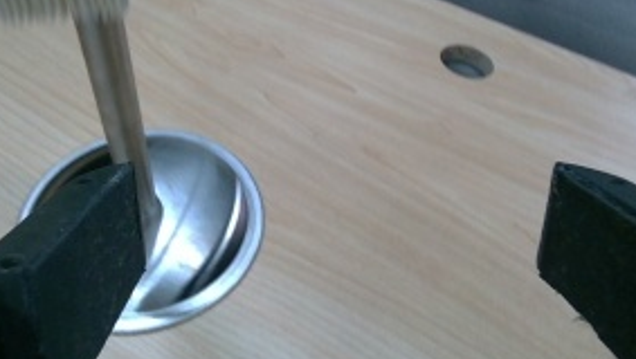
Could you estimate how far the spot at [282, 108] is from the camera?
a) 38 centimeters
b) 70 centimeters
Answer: a)
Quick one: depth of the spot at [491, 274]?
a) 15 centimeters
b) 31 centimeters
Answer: b)
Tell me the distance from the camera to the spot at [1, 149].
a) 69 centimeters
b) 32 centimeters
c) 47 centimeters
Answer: b)
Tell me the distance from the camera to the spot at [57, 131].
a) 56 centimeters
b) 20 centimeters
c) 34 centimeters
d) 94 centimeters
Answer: c)
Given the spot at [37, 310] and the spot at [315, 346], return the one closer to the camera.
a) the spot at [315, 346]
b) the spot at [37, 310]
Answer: b)
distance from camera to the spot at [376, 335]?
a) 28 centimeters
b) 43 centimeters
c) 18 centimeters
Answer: a)
